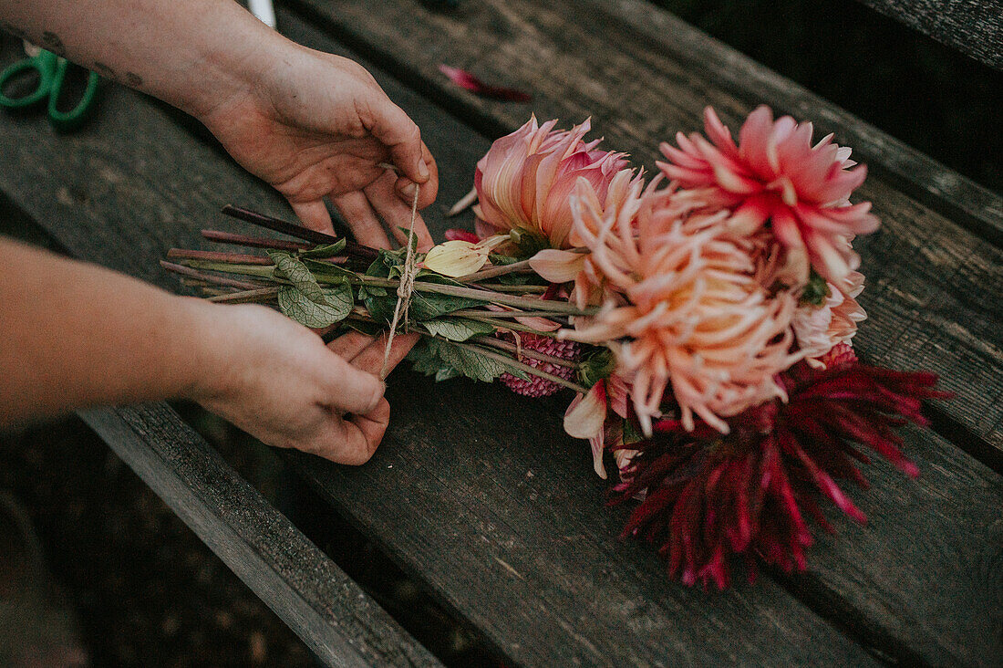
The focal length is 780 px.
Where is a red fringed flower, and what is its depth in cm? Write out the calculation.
Position in the image: (769, 467)
Edge pixels: (624, 534), (934, 374)
Apparent size = √((934 − 624)² + (534 − 374)²) = 349 px
Real size ≈ 17.9 cm
Depth = focal length × real size ÷ apparent size = 780 × 17.9 ÷ 349 = 40.0 cm
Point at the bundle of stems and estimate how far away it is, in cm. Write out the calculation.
Position in the image: (353, 271)
Edge pixels: (170, 250), (591, 313)
Apparent size = √((591 − 170)² + (313 − 250)²) = 426 px
Real size ≈ 27.1 cm
Depth = focal length × real size ÷ apparent size = 780 × 27.1 ÷ 426 = 49.6 cm
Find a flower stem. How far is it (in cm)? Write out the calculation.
Position in the image: (418, 287)
Edge pixels: (187, 260), (593, 311)
Apparent size = √((593 − 187)² + (311 − 260)²) = 409 px
Real size ≈ 24.1 cm
Depth = focal length × real size ÷ apparent size = 780 × 24.1 ÷ 409 = 46.0 cm
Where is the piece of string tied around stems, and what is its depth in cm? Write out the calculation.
Position in the image: (405, 279)
Edge pixels: (383, 380), (415, 185)
Apparent size = √((415 − 383)² + (380 − 185)²) = 198 px
Real size ≈ 11.9 cm
Depth = focal length × real size ÷ apparent size = 780 × 11.9 ÷ 198 = 46.9 cm
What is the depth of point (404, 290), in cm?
47.0
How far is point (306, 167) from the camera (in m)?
0.552
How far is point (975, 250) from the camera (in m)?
0.573
